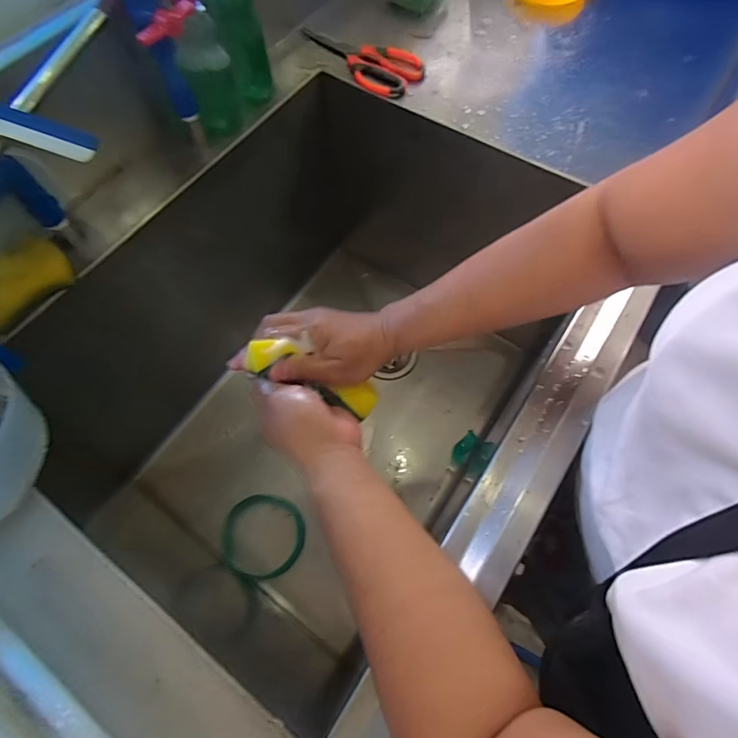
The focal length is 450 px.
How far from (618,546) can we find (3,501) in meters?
0.458

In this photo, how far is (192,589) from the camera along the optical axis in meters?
0.609

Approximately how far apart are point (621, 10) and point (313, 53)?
469 mm

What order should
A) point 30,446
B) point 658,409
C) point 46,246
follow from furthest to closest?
point 46,246 > point 30,446 > point 658,409

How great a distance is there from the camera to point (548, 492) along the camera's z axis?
370 mm

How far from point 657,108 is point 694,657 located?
0.656 metres

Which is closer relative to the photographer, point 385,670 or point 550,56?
point 385,670

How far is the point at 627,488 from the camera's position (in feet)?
0.941

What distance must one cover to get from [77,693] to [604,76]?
0.878 meters

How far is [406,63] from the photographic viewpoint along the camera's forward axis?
0.615 meters

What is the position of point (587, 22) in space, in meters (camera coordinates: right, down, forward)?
(0.325, -0.517, 0.662)

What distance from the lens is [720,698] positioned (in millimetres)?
154

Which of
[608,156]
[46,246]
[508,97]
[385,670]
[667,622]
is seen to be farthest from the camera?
[508,97]

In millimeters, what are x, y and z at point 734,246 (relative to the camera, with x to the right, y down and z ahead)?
(204, -69, 254)

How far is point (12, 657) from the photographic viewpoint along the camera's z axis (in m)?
0.338

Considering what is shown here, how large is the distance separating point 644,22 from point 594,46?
0.107 m

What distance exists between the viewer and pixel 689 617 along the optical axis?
0.179 meters

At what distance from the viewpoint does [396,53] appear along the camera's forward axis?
62.4cm

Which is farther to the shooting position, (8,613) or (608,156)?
(608,156)

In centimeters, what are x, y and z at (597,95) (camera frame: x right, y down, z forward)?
(30.3, -36.5, 59.5)

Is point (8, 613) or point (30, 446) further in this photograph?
point (30, 446)

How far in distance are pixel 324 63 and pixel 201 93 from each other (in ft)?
0.627

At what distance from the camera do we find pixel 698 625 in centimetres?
17.5
